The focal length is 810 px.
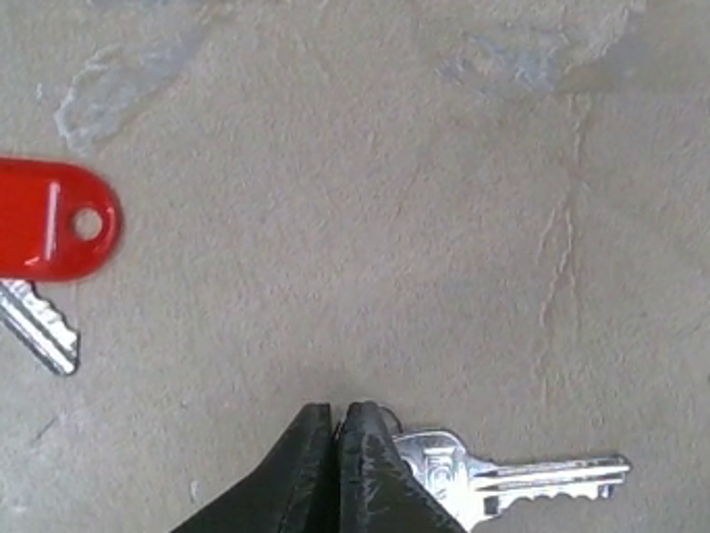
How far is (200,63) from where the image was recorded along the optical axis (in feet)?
0.516

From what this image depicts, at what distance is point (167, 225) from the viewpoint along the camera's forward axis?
6.06 inches

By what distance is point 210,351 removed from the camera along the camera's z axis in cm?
15.3

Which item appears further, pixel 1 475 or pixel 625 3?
pixel 625 3

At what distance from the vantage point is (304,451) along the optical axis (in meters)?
0.115

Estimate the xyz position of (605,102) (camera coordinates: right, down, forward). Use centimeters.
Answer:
(5.2, -3.4, 16.5)

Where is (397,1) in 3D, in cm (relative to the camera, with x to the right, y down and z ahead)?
(0.9, -5.3, 16.2)

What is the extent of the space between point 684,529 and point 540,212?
2.78 inches

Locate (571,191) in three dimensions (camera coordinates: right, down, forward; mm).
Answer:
(44, -15, 163)

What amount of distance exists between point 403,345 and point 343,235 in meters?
0.024

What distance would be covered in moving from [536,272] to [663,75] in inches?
1.98

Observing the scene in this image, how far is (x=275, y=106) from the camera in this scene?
15.8 cm

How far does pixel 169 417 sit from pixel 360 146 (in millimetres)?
63

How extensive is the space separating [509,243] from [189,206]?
63 millimetres

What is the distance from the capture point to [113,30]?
0.512 feet

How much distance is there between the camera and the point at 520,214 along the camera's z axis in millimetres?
161

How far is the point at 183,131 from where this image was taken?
15.6cm

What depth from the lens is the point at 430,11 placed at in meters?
0.163
